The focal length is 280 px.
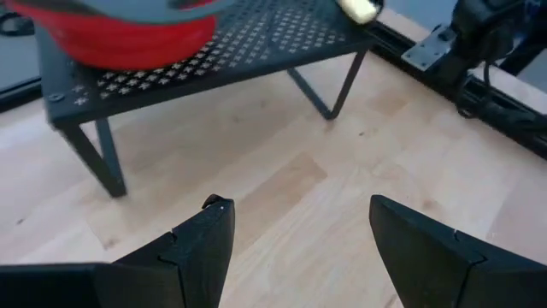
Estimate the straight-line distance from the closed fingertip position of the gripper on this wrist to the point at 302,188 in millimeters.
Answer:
242

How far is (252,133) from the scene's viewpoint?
39.0 centimetres

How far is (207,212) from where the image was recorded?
0.090 meters

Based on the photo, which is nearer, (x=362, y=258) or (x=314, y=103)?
(x=362, y=258)

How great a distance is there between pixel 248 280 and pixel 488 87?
0.508 meters

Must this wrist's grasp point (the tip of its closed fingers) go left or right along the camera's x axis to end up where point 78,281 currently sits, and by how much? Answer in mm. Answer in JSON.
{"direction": "left", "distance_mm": 36}

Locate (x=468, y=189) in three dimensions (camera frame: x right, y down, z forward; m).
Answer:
(0.265, 0.045, 0.377)

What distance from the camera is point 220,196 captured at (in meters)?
0.329

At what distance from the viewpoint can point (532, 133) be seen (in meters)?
0.425

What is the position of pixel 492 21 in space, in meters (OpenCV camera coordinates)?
(0.304, -0.189, 0.384)

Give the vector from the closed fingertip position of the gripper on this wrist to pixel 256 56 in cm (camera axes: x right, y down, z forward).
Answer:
(-2.9, -11.6, 15.9)

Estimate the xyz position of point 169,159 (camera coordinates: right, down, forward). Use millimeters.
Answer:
(-135, 3, 351)

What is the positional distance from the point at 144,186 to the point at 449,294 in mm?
328

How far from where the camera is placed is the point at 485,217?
35.5 centimetres

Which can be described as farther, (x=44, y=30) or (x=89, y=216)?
(x=89, y=216)

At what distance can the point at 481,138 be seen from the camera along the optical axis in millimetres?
437

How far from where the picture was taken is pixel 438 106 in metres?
0.468

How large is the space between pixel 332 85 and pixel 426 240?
16.70 inches

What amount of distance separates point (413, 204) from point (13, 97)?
54.4 centimetres

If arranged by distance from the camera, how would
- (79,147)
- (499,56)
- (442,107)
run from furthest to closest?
(442,107), (499,56), (79,147)

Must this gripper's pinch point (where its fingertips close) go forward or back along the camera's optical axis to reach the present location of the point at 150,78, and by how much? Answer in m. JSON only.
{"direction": "forward", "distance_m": 0.126}

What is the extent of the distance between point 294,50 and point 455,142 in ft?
1.008

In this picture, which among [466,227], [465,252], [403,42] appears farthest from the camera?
[403,42]

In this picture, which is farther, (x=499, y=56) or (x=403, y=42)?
(x=403, y=42)

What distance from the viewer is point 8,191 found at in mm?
305

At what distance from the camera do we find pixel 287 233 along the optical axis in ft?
1.032

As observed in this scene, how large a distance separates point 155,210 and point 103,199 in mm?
61
